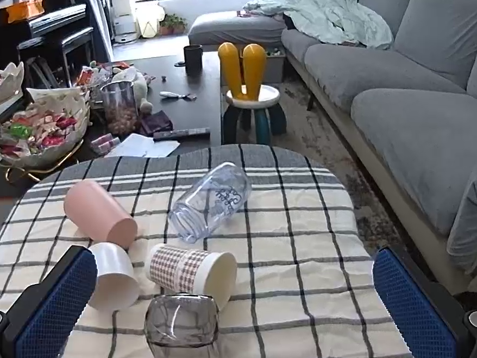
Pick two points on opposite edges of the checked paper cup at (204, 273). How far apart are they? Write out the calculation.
Real span ≈ 10.7 cm
Edges: (149, 253), (235, 285)
Span in pixels = √((235 - 149)² + (285 - 253)²) = 92 px
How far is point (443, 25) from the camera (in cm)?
135.7
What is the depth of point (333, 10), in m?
2.008
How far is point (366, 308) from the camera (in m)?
0.339
